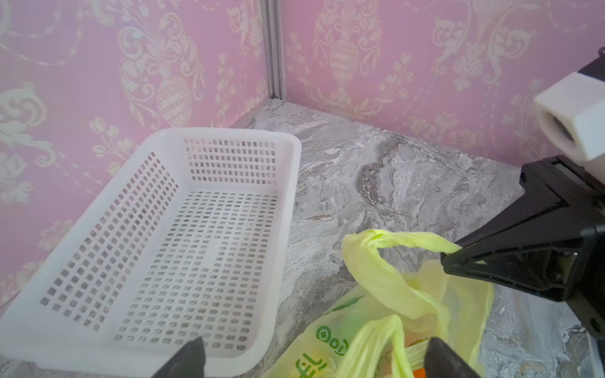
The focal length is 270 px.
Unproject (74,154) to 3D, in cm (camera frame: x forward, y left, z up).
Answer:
(42.8, 34.5, 4.9)

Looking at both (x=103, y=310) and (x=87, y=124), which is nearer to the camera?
(x=103, y=310)

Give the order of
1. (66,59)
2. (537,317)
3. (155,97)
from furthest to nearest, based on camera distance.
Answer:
1. (155,97)
2. (66,59)
3. (537,317)

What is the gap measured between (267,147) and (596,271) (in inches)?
16.65

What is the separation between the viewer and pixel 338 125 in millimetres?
683

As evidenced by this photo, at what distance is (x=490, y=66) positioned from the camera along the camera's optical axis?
0.543 metres

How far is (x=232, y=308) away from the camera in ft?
1.206

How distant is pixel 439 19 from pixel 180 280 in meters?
0.654

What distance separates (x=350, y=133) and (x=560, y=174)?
0.499 metres

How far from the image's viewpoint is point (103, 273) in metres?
0.362

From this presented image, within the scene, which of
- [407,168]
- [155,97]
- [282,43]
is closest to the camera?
[155,97]

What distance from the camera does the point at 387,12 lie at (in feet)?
1.915

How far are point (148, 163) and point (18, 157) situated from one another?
147 mm

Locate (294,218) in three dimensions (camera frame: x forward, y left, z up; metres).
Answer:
(0.481, 0.013, -0.049)

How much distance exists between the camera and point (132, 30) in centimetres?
44.8

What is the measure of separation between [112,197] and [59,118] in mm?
131

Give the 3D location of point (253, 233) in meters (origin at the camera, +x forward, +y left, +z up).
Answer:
(0.453, 0.081, -0.070)

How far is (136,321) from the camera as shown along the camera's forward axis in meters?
0.364

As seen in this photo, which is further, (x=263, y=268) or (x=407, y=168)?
(x=407, y=168)

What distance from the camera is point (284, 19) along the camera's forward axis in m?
0.706

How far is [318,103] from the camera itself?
0.795m

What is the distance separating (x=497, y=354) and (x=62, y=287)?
0.524 m

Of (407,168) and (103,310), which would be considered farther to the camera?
(407,168)
